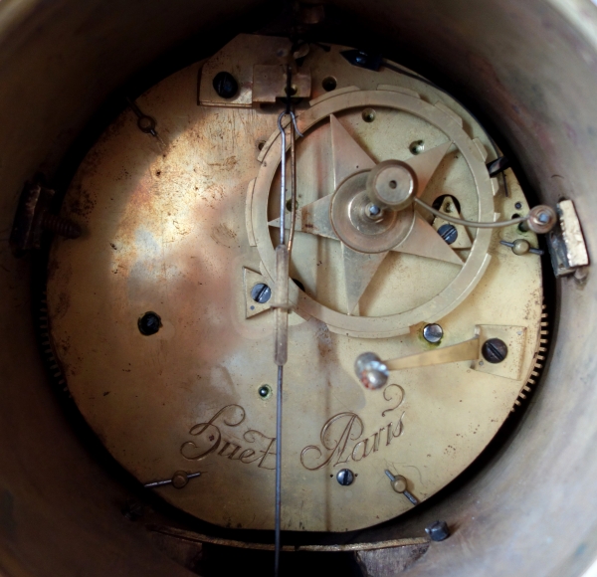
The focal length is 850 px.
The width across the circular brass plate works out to 8.3 cm.
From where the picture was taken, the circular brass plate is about 14.5 cm away.
